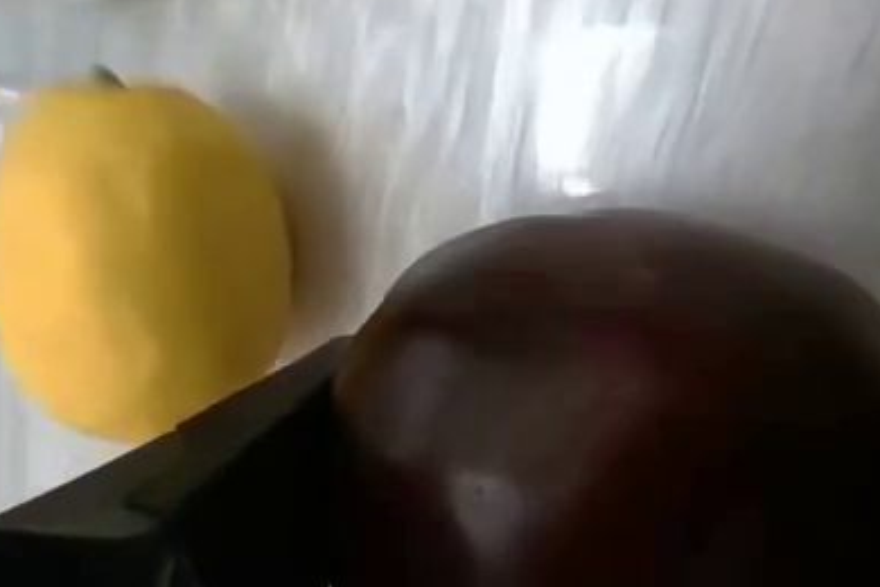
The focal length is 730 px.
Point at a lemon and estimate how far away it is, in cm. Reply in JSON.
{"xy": [129, 265], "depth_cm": 11.2}
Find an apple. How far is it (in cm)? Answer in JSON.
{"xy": [626, 432], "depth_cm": 6.9}
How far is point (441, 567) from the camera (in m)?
0.072
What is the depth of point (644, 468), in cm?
6.9
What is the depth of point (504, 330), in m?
0.076
